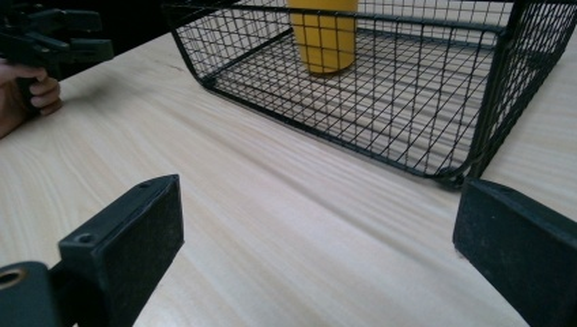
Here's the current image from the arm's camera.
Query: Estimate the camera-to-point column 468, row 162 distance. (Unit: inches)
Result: 6.4 inches
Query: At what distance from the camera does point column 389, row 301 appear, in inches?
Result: 5.9 inches
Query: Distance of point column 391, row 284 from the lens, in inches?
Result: 6.1 inches
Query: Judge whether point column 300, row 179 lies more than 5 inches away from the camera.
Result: Yes
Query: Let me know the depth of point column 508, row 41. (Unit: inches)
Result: 4.8 inches
